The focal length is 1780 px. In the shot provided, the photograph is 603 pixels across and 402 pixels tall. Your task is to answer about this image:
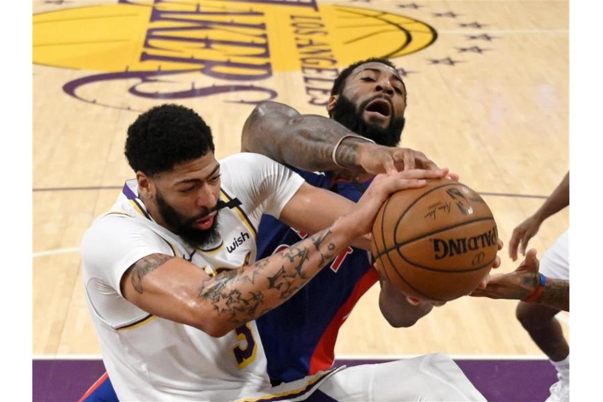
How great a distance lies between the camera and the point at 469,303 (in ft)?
38.2

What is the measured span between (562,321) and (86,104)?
760 centimetres

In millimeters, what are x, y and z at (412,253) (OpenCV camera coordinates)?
(350, 168, 5641)

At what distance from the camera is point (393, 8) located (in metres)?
24.1

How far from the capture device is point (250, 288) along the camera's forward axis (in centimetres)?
562

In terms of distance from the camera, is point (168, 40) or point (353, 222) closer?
point (353, 222)

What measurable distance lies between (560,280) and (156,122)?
2205mm

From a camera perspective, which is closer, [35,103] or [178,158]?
[178,158]

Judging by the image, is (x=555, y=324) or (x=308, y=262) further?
(x=555, y=324)

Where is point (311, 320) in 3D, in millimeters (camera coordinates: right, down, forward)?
(40, 496, 7414)

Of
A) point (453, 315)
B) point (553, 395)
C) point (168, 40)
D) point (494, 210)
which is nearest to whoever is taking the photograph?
point (553, 395)

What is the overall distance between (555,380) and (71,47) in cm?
1169

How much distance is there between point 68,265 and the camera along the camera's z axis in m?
12.0

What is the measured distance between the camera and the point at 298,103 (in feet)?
56.4

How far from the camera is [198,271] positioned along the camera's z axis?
5.75 m

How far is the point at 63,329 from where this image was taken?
10625mm

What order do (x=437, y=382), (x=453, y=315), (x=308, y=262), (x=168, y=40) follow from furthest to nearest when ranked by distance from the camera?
(x=168, y=40), (x=453, y=315), (x=437, y=382), (x=308, y=262)

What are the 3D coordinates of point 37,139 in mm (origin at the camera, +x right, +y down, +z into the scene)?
(-2375, -557, 16015)

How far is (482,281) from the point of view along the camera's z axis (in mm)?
5930

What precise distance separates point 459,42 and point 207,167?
15872 millimetres

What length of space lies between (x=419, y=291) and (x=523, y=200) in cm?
843

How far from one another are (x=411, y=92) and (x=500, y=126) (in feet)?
5.73

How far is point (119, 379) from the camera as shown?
6.61 meters
